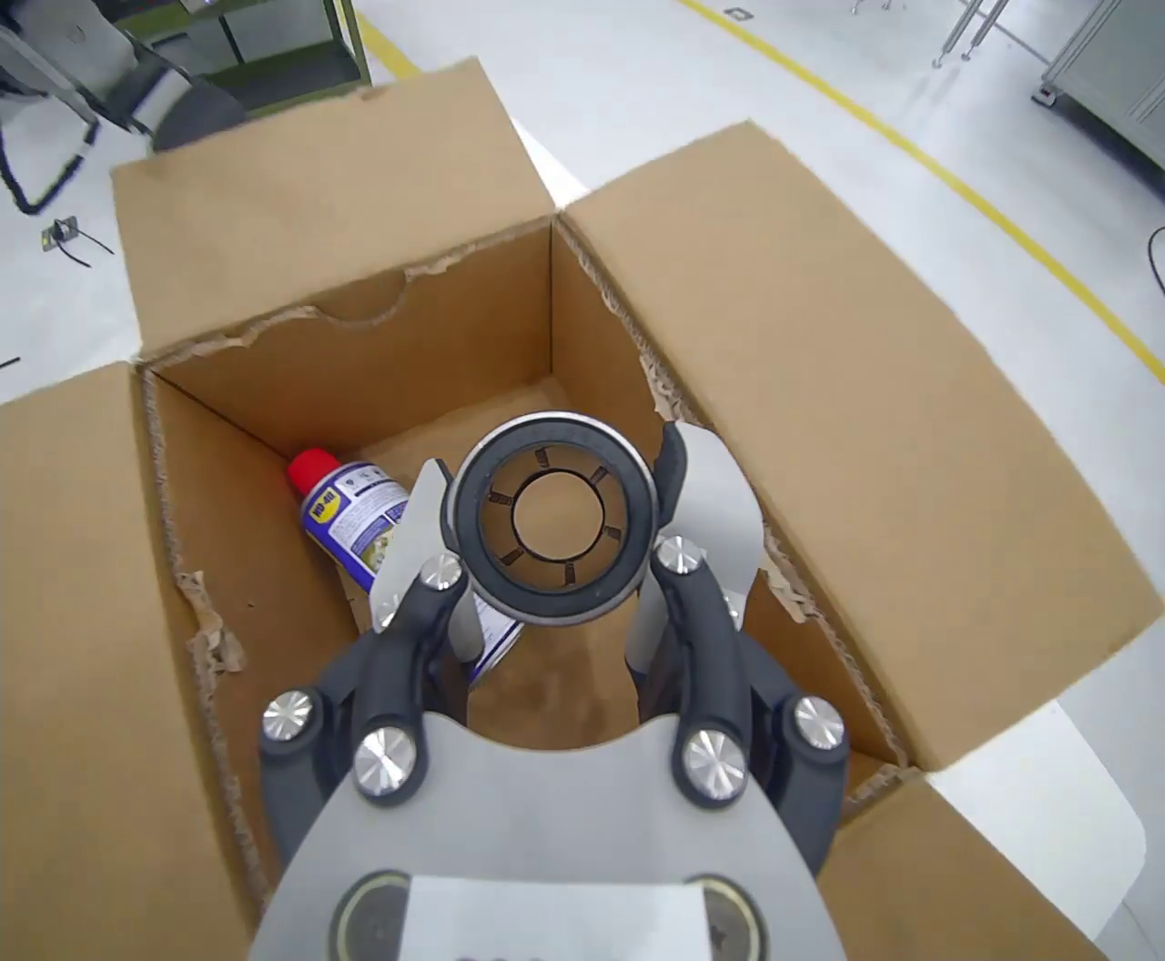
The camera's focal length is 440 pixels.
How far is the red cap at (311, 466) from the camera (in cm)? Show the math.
Physical size ≈ 3.1 cm
Edges: (292, 483), (328, 452)
Size in pixels = √((328 − 292)² + (483 − 452)²) = 48 px
Distance = focal length × physical size ÷ size in pixels = 440 × 3.1 ÷ 48 = 28.4 cm
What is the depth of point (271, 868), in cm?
14.5
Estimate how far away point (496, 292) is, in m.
0.266
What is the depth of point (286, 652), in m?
0.215
